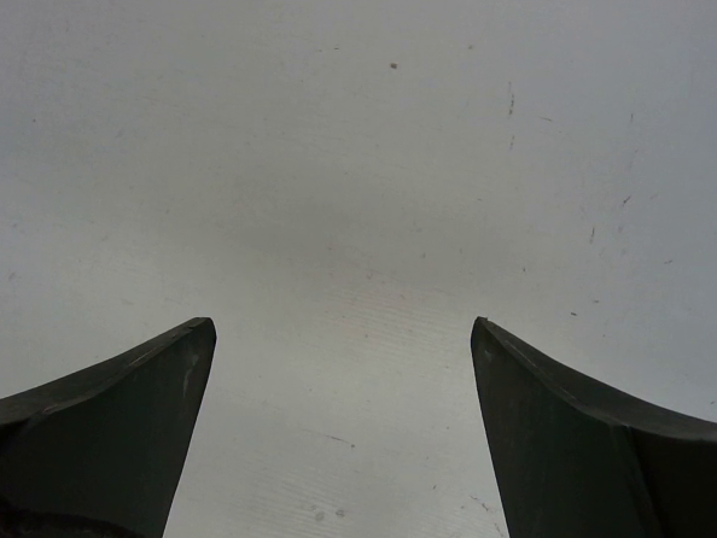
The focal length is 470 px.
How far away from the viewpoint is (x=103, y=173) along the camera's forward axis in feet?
1.356

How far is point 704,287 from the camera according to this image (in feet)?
1.229

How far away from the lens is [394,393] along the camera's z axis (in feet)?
1.183

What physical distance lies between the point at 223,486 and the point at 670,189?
43.3 centimetres

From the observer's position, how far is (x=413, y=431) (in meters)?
0.353

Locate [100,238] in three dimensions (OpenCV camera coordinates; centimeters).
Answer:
(-21.8, -2.6, 39.8)

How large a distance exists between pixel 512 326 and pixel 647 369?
0.108 meters

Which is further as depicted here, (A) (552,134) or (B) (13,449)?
(A) (552,134)

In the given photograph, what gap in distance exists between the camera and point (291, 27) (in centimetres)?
44.5

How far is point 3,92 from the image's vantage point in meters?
0.436

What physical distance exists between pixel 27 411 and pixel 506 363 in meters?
0.099

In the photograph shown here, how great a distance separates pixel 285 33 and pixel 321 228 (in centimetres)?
19.7

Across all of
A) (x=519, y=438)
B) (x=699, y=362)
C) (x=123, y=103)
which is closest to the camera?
(x=519, y=438)

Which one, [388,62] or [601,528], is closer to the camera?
[601,528]

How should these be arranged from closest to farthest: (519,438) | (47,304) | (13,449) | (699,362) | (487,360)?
(13,449) → (519,438) → (487,360) → (699,362) → (47,304)

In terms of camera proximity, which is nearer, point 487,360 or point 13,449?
point 13,449

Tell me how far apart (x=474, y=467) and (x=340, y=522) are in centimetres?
10.6

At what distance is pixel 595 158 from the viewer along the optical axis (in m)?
0.405

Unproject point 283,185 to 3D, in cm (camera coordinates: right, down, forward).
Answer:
(-6.4, -7.1, 40.6)

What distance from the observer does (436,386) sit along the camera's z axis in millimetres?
361

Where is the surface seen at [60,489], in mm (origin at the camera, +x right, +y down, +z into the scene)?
(-48, 35, 75)

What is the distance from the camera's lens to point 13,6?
45.9cm

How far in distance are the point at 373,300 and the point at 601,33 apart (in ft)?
1.077
